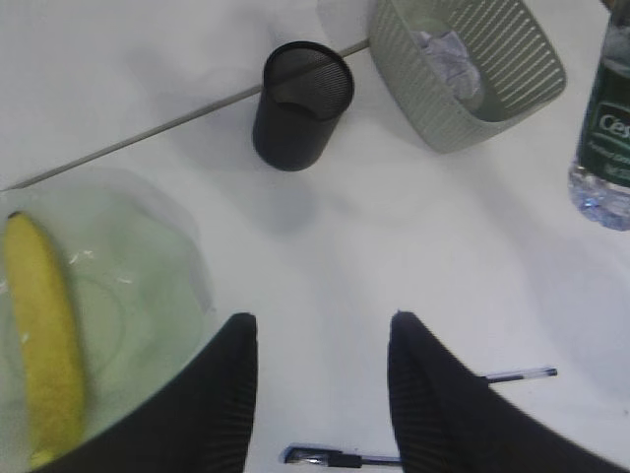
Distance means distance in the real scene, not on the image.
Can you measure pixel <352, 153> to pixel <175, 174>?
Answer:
about 192 millimeters
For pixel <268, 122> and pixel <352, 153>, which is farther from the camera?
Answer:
pixel <352, 153>
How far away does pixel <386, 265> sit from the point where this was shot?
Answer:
about 504 millimeters
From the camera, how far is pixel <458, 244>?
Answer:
about 533 millimeters
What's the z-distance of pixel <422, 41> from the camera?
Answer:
about 571 millimeters
